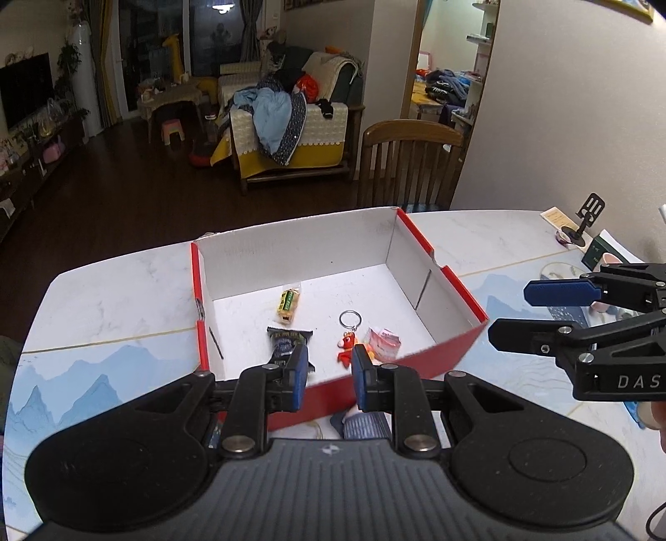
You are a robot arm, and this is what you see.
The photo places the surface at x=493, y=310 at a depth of 44.3 centimeters.
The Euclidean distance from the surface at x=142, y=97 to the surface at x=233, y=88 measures 130.6 centimeters.
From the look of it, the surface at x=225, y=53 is 334.2 centimeters from the camera.
